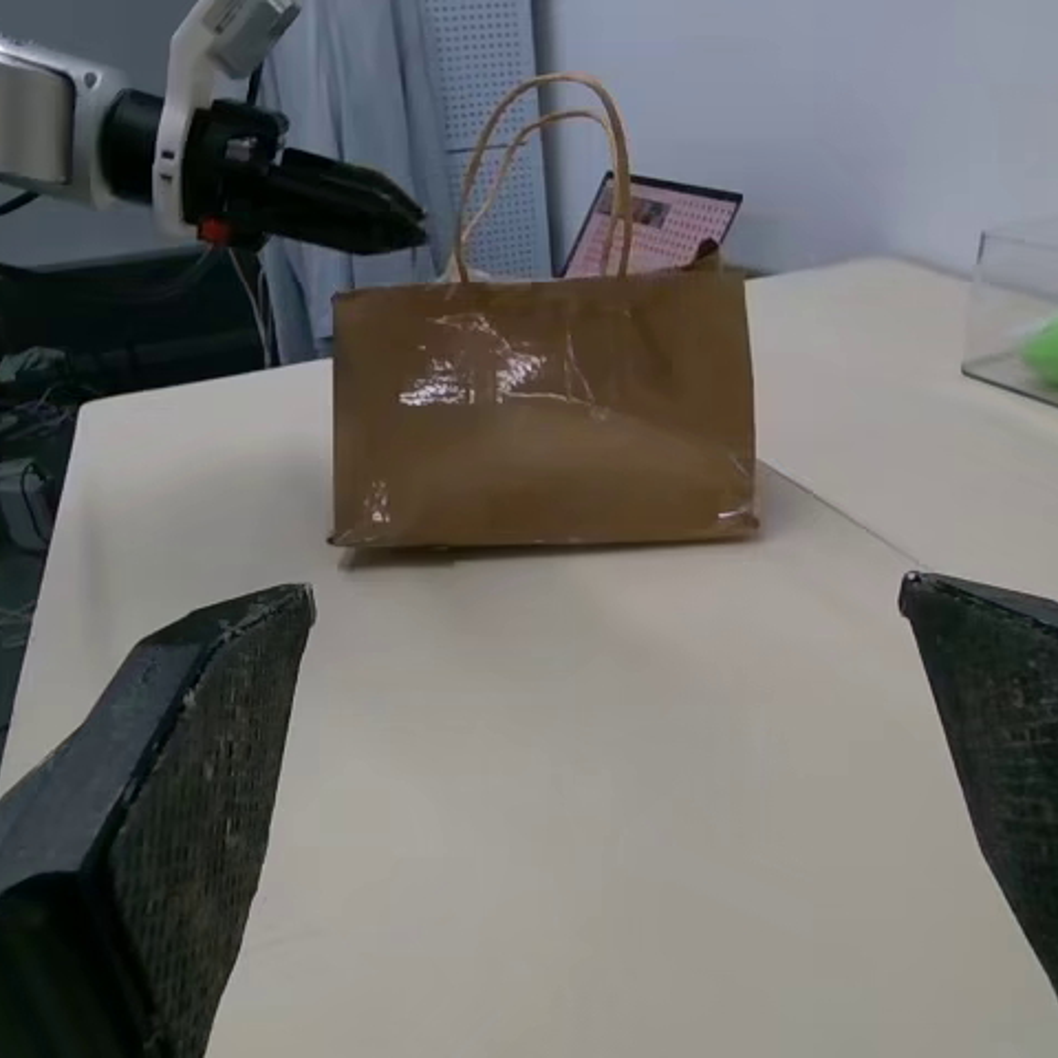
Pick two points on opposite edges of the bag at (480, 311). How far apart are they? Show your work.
Real size ≈ 19.1 cm
Edges: (335, 314), (743, 306)
Size in the image = √((743 - 335)² + (314 - 306)²) = 408 px
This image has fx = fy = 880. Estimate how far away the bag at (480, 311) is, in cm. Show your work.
Depth = focal length · real size / size in the image = 880 · 19.1 / 408 = 41.2 cm
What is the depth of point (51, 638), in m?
0.403
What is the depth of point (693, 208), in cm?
100.1
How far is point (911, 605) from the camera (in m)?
0.102
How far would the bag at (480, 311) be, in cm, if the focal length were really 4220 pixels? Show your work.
Depth = focal length · real size / size in the image = 4220 · 19.1 / 408 = 197.6 cm
